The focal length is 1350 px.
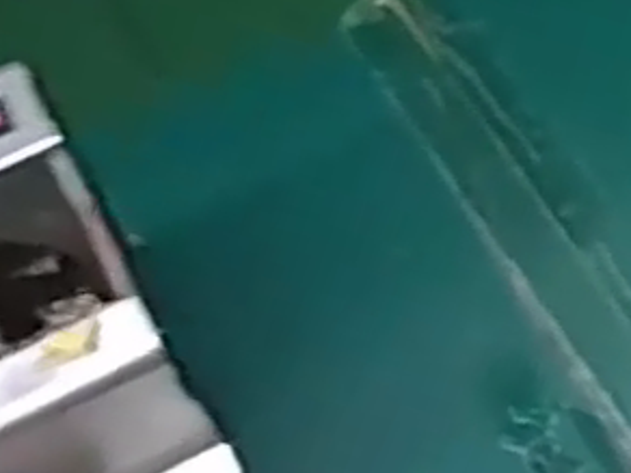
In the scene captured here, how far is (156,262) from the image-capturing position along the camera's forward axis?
54.8 cm

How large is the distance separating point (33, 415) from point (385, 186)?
0.698ft

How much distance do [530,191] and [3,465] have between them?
0.845 ft

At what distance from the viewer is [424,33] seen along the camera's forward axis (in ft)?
2.078

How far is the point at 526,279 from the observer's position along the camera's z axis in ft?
1.816

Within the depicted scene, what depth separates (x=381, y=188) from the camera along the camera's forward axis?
1.882 feet

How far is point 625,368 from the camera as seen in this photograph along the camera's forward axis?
528 millimetres

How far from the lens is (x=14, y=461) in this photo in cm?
42.0

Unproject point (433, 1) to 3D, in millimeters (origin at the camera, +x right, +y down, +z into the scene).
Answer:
(56, -111, 645)

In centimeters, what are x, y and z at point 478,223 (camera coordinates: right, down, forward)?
(6.9, -0.6, 56.8)

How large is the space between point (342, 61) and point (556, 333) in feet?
0.526

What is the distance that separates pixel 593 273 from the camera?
55.1cm

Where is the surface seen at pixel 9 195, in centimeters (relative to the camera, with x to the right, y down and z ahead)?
(-9.6, -1.2, 46.1)

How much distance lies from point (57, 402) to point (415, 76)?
266 mm

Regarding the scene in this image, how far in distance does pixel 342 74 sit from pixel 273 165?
6.0cm

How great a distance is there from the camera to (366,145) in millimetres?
581

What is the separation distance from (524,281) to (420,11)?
0.156m

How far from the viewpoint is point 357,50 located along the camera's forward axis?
62.0 cm
